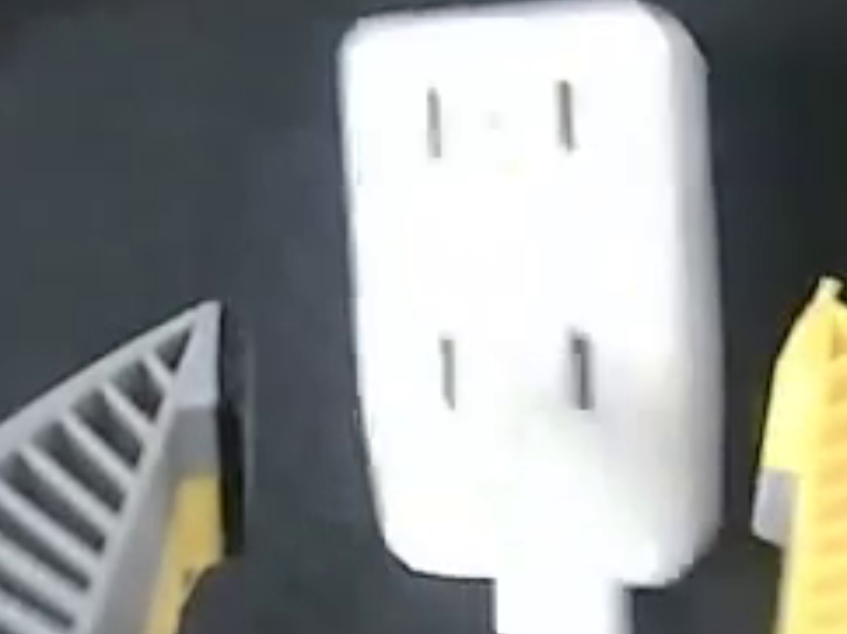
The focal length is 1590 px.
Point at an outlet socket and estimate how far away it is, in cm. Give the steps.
Position in the image: (530, 274)
Edge pixels: (354, 365), (717, 341)
Span in the image = sqrt((717 - 354)**2 + (365 - 341)**2) = 364 px
Actual span ~ 3.1 cm
Distance = focal length * actual span / span in the image = 1590 * 3.1 / 364 = 13.5 cm
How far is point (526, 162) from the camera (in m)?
0.135
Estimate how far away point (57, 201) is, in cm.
17.9
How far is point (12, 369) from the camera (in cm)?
17.8
